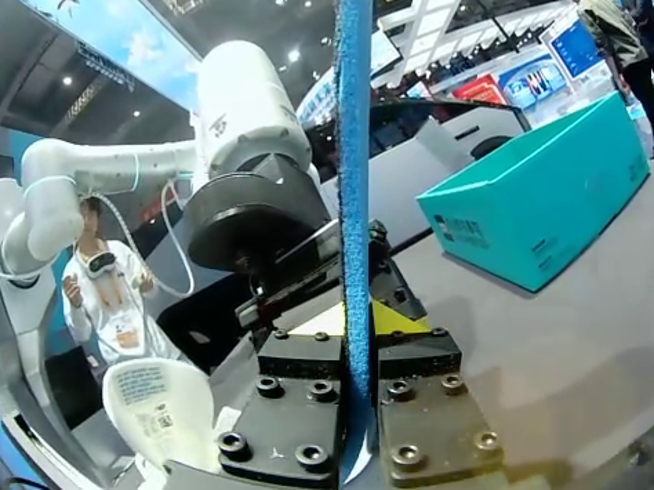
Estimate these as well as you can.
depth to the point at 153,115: 563.3 cm
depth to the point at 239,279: 267.6 cm
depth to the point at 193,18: 406.6 cm
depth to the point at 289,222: 17.4 cm
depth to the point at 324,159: 274.9 cm
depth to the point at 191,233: 15.3 cm
